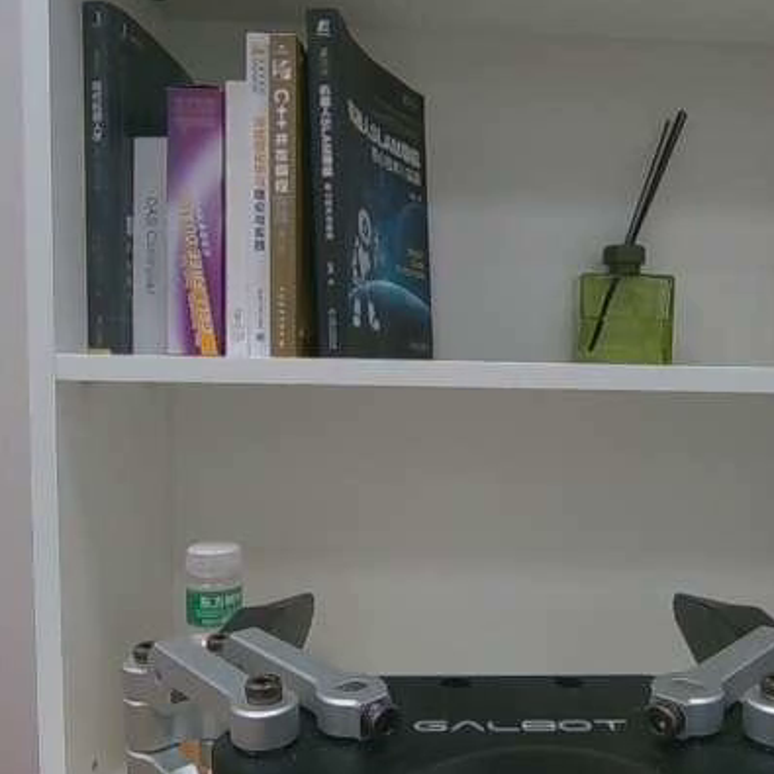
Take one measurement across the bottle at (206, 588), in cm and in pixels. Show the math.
Real size ≈ 3.9 cm
Endpoints: (185, 588), (240, 588)
Apparent size = 240 - 185 = 55 px
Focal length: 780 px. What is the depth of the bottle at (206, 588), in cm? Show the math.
Distance from the camera = focal length * real size / apparent size = 780 * 3.9 / 55 = 55.3 cm
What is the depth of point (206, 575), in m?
0.561
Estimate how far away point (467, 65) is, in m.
0.739
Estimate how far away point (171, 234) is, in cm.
58.2
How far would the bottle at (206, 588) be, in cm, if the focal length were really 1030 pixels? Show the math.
Distance from the camera = focal length * real size / apparent size = 1030 * 3.9 / 55 = 73.0 cm
